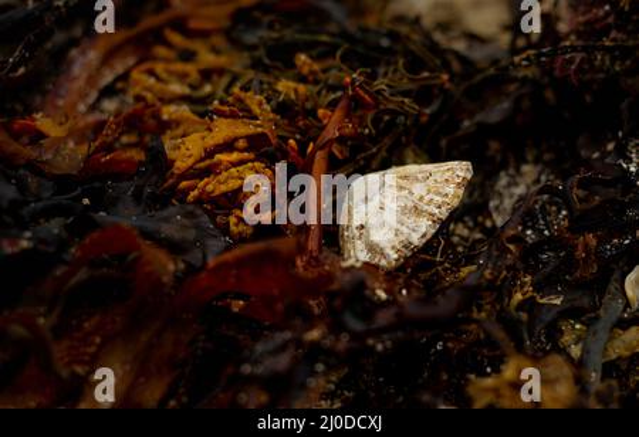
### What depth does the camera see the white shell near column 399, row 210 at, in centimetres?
I'd estimate 25.7 cm.

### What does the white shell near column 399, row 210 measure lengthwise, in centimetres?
Approximately 3.9 cm.

